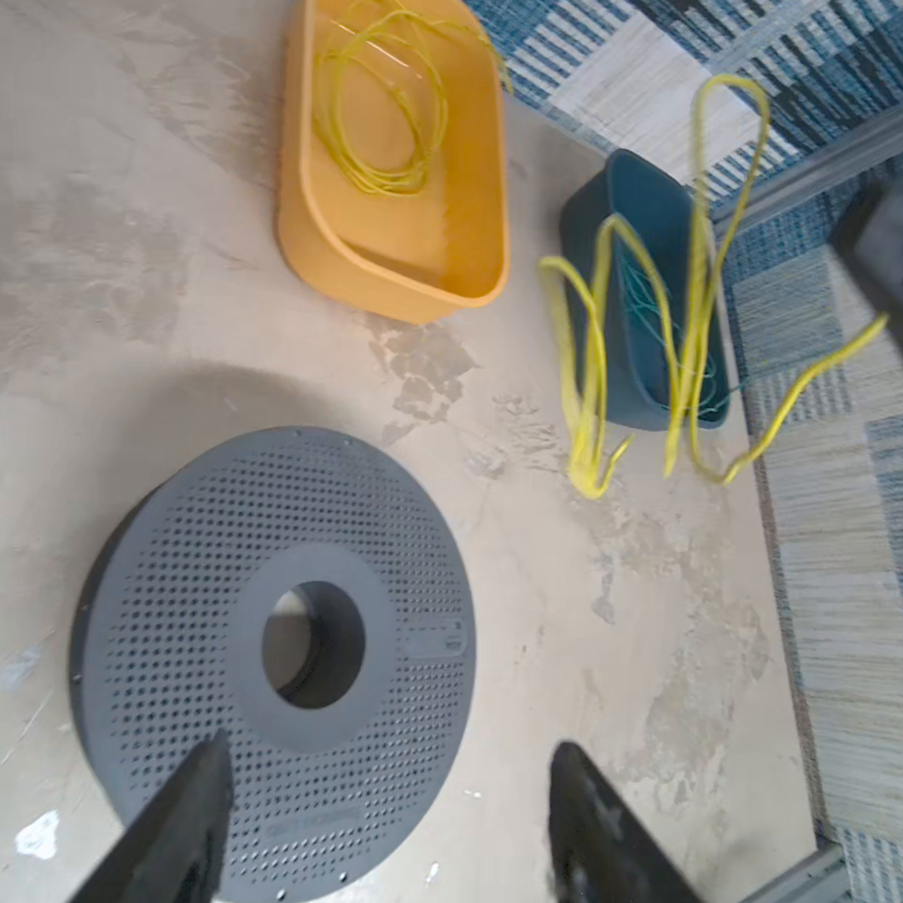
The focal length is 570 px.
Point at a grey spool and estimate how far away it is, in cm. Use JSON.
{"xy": [294, 511], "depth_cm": 28.2}
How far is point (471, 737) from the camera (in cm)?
39.4
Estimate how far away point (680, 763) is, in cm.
51.3
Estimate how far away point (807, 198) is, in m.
0.726
